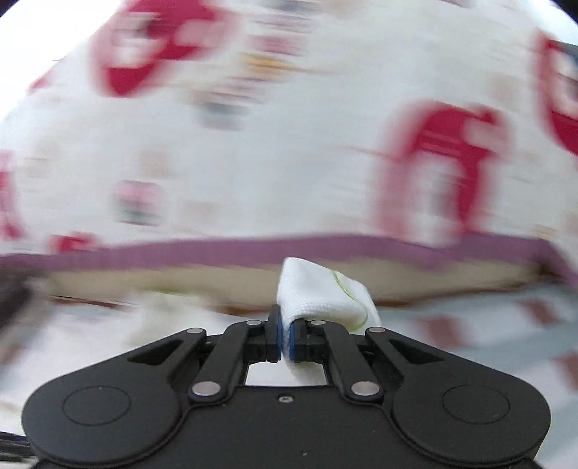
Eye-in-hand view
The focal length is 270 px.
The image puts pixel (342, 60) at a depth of 24 cm.
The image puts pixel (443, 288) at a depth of 35 cm.
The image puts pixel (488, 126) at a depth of 24 cm.
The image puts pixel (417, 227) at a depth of 32 cm.
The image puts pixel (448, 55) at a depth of 21 cm.
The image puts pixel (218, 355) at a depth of 7 cm.
